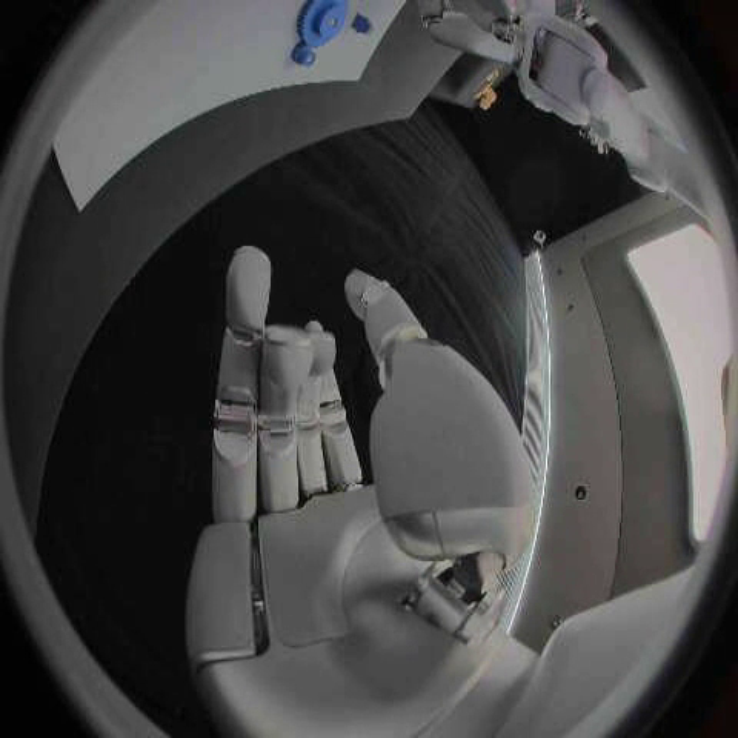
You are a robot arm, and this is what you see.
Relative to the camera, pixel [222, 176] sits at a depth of 7.1 inches.
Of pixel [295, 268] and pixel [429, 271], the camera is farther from pixel [429, 271].
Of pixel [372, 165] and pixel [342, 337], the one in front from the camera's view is pixel [342, 337].
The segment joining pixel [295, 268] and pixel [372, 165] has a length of 28.0 inches.
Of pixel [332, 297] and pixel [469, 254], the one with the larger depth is pixel [469, 254].
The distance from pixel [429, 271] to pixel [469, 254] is 20.3 inches.
